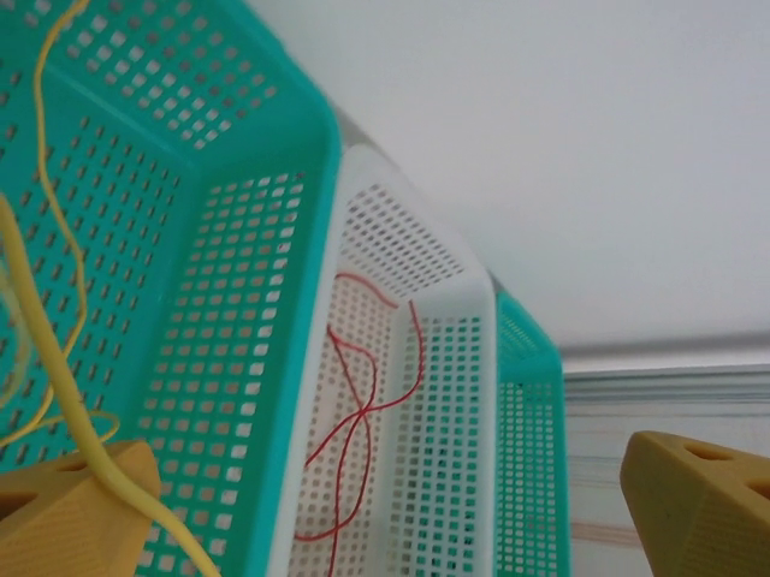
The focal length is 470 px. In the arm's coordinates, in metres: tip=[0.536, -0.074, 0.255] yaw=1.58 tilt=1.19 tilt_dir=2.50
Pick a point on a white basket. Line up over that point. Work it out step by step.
White basket: at (424, 522)
Going straight down, the gripper lands: left of the image
Error right in the image: about 0.346 m
Error up in the image: about -0.048 m
Image right, in the arm's axes = (cos(yaw), sin(yaw)) = (cos(1.58), sin(1.58)) = (-0.009, 1.000)
Image up, in the arm's axes = (-sin(yaw), cos(yaw)) = (-1.000, -0.009)
Move = error right * image right + error up * image up = 0.346 * (-0.009, 1.000) + (-0.048) * (-1.000, -0.009) = (0.045, 0.346) m
Target = tip + move = (0.536, -0.074) + (0.045, 0.346) = (0.581, 0.272) m
Length of the move = sqrt(0.045^2 + 0.346^2) = 0.349 m
Already lined up (within 0.02 m)? 0.349 >= 0.02, so no
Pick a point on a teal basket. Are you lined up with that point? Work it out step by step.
Teal basket: at (194, 153)
Going straight down, the gripper lands: left of the image
Error right in the image: about 0.067 m
Error up in the image: about 0.199 m
Image right, in the arm's axes = (cos(yaw), sin(yaw)) = (cos(1.58), sin(1.58)) = (-0.009, 1.000)
Image up, in the arm's axes = (-sin(yaw), cos(yaw)) = (-1.000, -0.009)
Move = error right * image right + error up * image up = 0.067 * (-0.009, 1.000) + 0.199 * (-1.000, -0.009) = (-0.200, 0.065) m
Target = tip + move = (0.536, -0.074) + (-0.200, 0.065) = (0.336, -0.009) m
Length of the move = sqrt((-0.200)^2 + 0.065^2) = 0.210 m
Lined up (within 0.02 m)? 0.210 >= 0.02, so no
